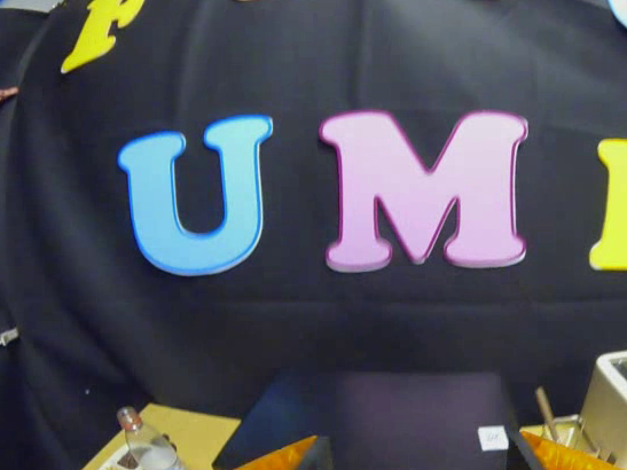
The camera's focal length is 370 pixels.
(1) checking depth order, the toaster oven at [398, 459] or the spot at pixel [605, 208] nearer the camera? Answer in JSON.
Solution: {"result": "toaster oven at [398, 459]"}
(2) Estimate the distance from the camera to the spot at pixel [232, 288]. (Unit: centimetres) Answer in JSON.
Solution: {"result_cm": 68.8}
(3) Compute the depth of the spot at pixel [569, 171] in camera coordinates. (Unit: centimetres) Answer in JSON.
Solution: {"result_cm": 53.9}
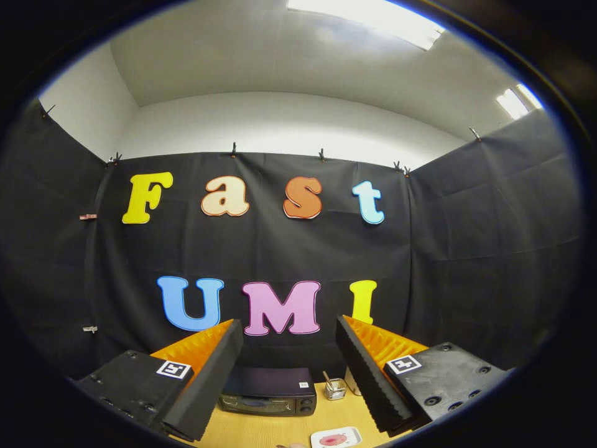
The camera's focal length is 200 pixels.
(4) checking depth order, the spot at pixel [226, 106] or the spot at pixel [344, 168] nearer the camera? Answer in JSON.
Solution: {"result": "spot at pixel [344, 168]"}
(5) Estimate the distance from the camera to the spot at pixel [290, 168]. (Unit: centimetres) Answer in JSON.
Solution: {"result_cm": 97.8}
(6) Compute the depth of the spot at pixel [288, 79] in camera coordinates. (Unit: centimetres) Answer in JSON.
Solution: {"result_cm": 135.4}
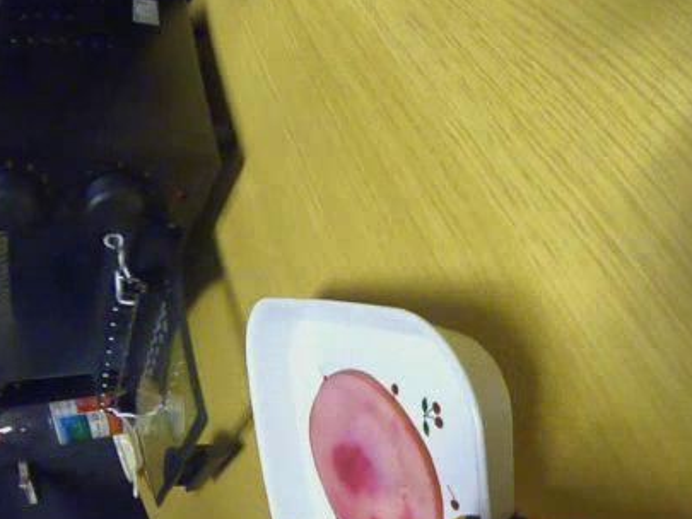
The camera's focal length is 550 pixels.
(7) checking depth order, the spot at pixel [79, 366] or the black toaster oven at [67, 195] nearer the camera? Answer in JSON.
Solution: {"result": "black toaster oven at [67, 195]"}
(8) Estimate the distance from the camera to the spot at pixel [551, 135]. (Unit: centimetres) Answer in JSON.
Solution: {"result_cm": 15.5}
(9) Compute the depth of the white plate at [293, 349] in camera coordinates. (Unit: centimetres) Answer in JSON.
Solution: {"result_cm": 24.4}
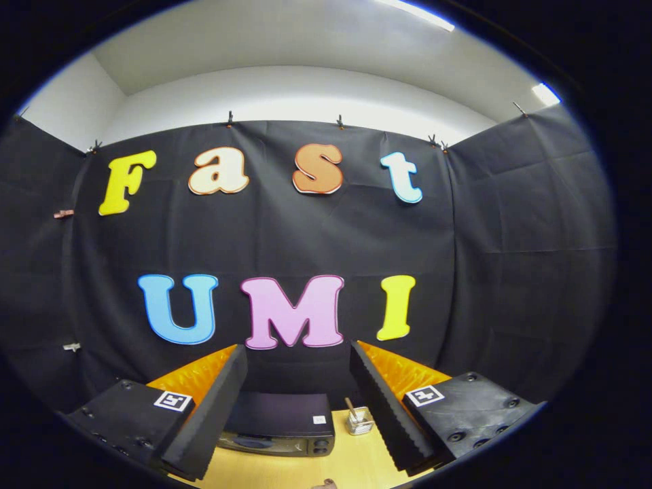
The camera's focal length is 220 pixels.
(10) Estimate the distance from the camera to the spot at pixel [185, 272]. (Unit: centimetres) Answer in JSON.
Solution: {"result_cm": 62.6}
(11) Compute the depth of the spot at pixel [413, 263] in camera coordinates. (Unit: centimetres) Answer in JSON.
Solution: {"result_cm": 81.9}
